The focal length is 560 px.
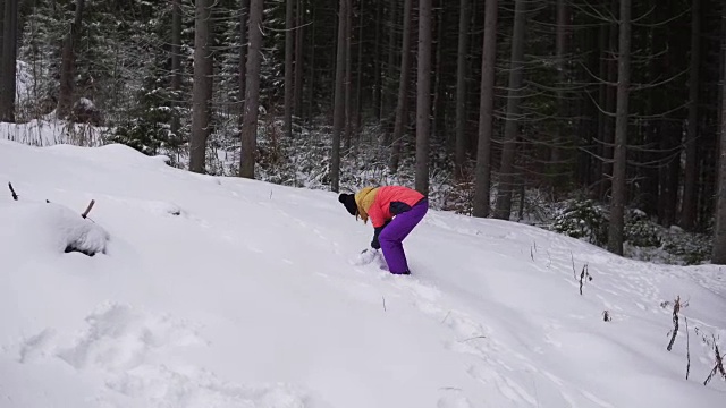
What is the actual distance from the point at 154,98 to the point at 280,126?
714 cm

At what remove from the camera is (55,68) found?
24.6m

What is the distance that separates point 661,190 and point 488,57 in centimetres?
1231

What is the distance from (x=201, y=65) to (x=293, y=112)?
15471mm

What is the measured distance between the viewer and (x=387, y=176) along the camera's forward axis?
1927cm

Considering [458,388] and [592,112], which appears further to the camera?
[592,112]

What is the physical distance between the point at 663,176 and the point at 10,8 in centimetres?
2564

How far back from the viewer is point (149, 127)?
1457 centimetres

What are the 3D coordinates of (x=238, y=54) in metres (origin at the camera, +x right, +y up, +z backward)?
(-5.82, 6.99, -26.45)

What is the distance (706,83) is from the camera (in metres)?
18.3

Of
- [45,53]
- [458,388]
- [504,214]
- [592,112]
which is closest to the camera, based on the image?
[458,388]

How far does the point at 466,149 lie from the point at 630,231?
8395 mm

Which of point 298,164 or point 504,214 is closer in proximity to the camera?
point 504,214

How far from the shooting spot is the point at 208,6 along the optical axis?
11.9m

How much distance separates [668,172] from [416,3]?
11.9 m

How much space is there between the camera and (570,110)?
20.9 metres

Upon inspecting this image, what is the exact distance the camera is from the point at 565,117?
1677cm

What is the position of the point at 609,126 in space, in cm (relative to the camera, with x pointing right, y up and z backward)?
(908, 286, -2078)

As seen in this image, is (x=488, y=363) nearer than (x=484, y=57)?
Yes

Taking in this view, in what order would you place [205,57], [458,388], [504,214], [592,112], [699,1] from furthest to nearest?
[592,112], [699,1], [504,214], [205,57], [458,388]

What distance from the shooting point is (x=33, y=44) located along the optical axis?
22.1 meters

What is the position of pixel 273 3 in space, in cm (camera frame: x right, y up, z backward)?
(-447, 1005, -2834)

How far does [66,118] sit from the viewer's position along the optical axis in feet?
47.5
